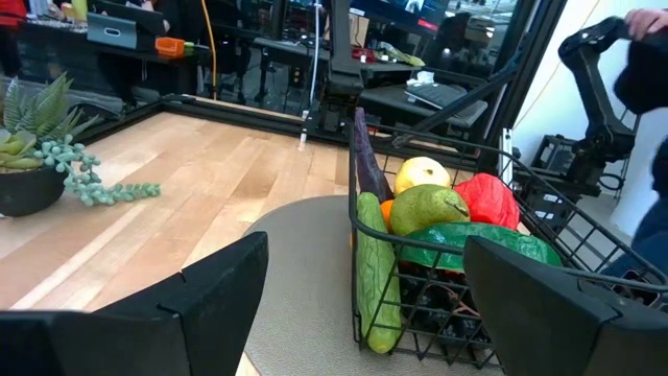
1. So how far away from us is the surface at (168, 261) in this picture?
333 millimetres
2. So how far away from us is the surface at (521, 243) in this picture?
280 millimetres
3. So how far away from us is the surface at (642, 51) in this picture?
691 millimetres
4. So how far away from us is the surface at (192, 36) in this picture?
2623 millimetres
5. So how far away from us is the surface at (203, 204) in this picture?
441 millimetres
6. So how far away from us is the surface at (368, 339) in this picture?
280 millimetres
